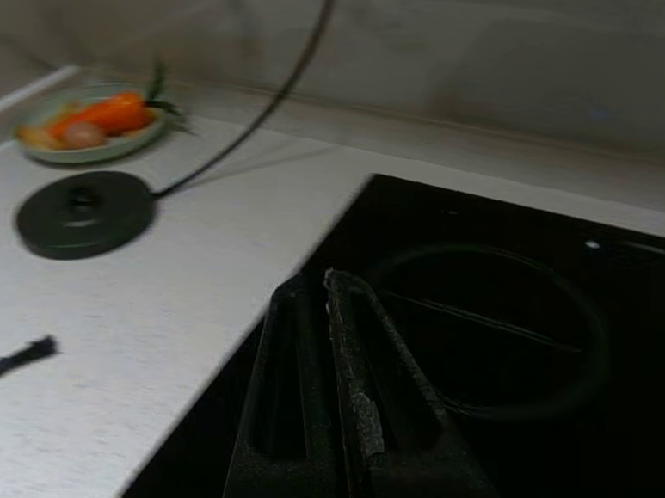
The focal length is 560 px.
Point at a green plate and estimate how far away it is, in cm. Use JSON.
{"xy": [46, 156], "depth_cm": 63.6}
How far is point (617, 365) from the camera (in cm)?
39.7
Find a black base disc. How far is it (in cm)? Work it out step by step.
Pixel: (89, 212)
Endpoints: (19, 234), (152, 196)
Size in pixels = √((152 - 19)² + (234 - 196)²) = 138 px
True size ≈ 13.0 cm
Depth = focal length × true size / size in pixels = 560 × 13.0 / 138 = 52.8 cm
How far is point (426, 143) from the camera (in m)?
0.610
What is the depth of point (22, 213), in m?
0.553
